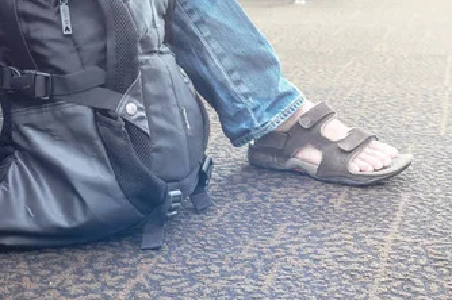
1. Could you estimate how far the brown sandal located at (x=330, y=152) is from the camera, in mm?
Somewhere near 1835 millimeters.
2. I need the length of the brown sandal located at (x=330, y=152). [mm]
I'd guess 261 millimeters.
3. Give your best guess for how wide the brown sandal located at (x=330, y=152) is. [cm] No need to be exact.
It measures about 12 centimeters.
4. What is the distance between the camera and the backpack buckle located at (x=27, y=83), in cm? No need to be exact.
Approximately 163 centimeters.
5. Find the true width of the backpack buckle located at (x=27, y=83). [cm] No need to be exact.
My estimate is 4 centimeters.
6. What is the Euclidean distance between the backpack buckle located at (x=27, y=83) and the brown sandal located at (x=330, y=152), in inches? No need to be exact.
Estimated: 20 inches.
